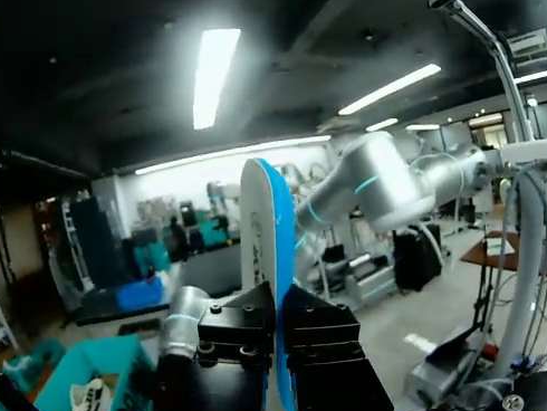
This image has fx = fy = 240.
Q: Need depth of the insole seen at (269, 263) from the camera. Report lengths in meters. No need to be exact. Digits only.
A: 0.11
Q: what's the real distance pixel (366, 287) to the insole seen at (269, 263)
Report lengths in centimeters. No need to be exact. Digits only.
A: 201
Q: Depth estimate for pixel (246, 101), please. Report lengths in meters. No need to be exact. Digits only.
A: 3.64
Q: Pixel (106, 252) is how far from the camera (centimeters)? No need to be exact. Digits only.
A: 149
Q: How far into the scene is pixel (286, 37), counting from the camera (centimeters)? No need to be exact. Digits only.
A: 217
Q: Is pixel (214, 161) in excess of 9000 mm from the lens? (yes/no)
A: no
